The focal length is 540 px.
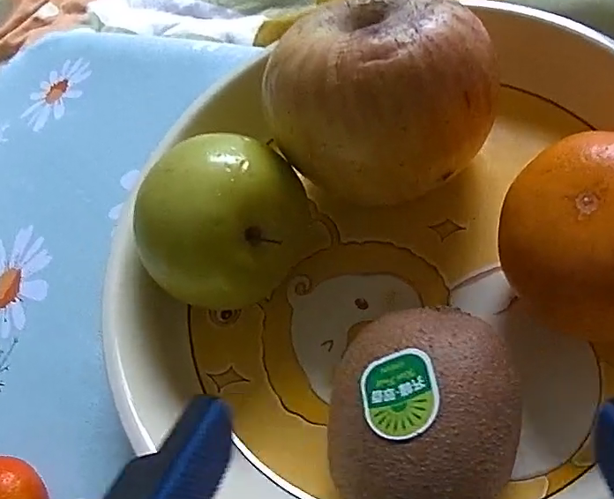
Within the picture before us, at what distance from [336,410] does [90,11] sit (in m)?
0.80

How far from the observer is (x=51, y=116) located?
0.29 metres

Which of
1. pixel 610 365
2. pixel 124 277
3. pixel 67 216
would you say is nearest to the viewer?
pixel 610 365

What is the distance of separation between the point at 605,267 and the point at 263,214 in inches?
3.61

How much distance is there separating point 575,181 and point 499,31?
0.291 ft

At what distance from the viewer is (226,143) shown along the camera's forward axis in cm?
15.6

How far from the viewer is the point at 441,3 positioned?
0.14 m

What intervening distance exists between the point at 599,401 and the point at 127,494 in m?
0.12

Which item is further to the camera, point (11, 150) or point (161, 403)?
point (11, 150)

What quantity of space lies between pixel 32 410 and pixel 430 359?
17.5 centimetres

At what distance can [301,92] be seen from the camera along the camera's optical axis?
14.4 centimetres

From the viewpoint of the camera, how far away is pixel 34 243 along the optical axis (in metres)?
0.25

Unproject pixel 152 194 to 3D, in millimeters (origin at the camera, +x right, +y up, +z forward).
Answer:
(-47, 16, 159)

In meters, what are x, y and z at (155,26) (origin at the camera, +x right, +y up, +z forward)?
(-0.209, 0.291, 0.655)

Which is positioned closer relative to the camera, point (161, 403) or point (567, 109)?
point (161, 403)

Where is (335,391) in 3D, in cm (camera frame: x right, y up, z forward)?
(0.7, -3.6, 13.3)

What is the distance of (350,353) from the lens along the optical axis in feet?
0.44

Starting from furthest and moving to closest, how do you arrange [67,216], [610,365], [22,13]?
[22,13] > [67,216] > [610,365]

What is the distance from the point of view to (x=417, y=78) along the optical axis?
0.13 metres

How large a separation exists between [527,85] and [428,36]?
73 millimetres

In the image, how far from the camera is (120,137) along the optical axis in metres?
0.26

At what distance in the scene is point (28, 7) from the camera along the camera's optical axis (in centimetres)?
77.1

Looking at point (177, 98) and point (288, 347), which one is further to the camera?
point (177, 98)
